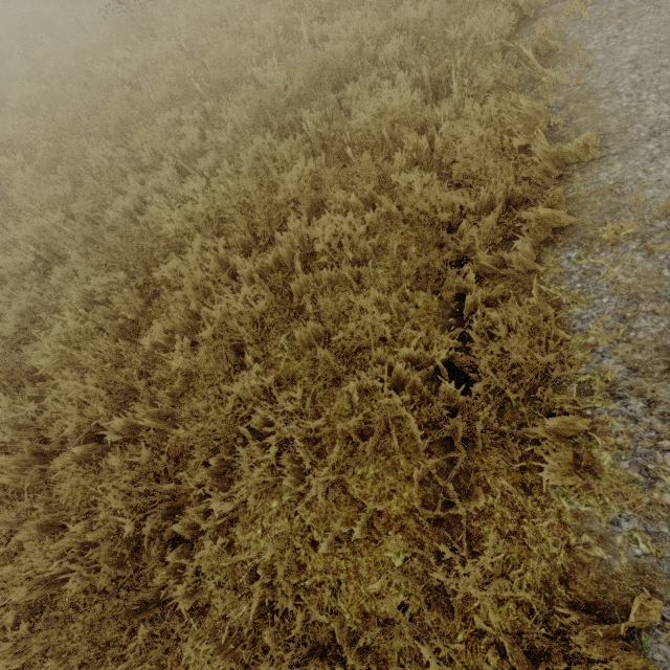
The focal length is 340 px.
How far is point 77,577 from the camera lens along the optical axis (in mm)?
2840

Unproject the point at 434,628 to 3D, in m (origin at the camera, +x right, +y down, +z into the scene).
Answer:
(0.65, 1.90, 2.16)

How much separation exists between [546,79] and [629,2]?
1201mm

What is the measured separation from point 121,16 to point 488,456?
11.2m

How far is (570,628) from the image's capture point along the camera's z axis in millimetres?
1938

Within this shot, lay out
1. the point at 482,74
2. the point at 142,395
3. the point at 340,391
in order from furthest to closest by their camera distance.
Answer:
the point at 482,74
the point at 142,395
the point at 340,391

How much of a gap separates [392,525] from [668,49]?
506 centimetres

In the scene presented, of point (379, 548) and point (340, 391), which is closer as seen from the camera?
point (379, 548)

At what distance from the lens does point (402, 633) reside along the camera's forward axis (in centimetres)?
219

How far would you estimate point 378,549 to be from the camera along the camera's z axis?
7.95 ft

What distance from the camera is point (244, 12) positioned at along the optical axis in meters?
6.37

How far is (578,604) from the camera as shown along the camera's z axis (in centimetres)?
195

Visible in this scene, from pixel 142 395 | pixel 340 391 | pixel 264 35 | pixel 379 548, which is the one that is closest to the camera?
pixel 379 548

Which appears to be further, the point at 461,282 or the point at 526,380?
the point at 461,282

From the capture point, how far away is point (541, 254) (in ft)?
9.68

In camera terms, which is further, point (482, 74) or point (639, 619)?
point (482, 74)

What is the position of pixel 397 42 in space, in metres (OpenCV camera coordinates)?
(0.86, -4.05, 4.63)

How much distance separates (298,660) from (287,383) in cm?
192

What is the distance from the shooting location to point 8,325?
3814 mm

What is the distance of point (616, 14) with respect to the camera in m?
3.67

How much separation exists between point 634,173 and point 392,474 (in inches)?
124

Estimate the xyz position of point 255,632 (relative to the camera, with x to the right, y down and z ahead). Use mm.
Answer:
(-560, 2110, 2373)

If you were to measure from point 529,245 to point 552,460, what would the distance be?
5.81 ft
